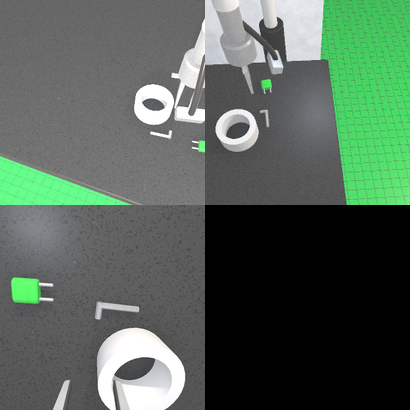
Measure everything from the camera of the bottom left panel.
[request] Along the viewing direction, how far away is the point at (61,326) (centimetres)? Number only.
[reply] 19.8
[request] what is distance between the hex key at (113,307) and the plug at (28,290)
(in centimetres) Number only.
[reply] 11.0
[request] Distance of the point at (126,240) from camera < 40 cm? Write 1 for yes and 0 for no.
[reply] 1
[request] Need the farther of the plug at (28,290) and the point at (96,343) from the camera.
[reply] point at (96,343)
